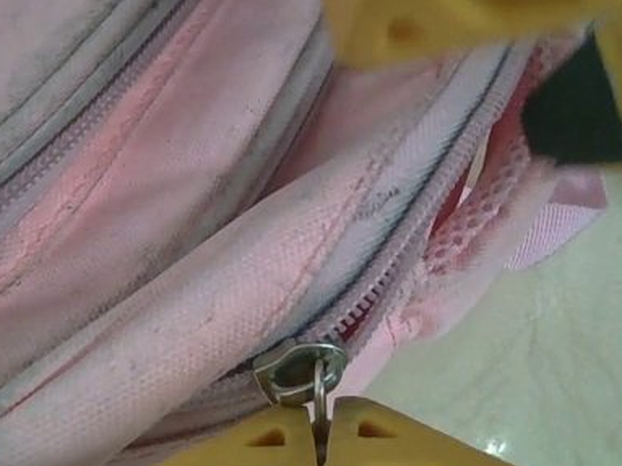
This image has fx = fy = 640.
distance from camera to point <30, 453> - 0.093 m
distance from camera to point <330, 281> - 0.096 m
distance from camera to point <509, 393> - 0.213 m
distance from camera to point <190, 367> - 0.090 m
distance from camera to point <47, 181> - 0.123 m
